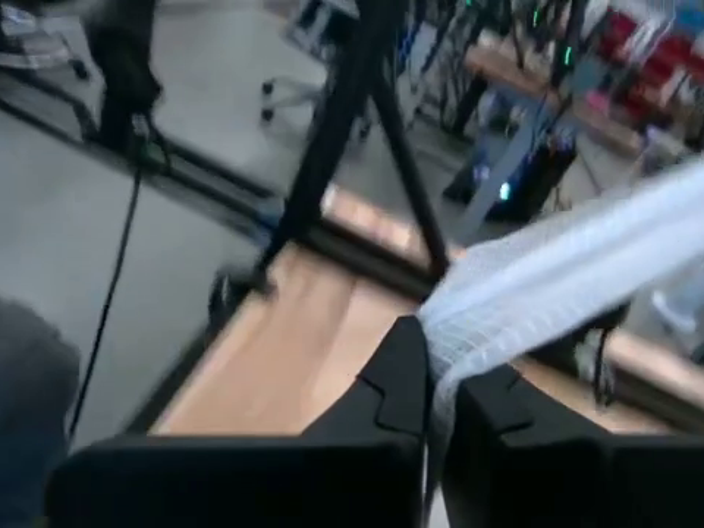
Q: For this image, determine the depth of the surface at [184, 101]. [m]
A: 2.208 metres
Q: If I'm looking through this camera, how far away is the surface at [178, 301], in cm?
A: 136.7 centimetres
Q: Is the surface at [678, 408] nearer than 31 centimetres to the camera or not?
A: no
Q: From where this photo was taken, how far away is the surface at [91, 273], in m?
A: 1.320 metres
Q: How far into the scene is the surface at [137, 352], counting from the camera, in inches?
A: 47.2 inches
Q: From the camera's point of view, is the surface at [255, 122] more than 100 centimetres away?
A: yes
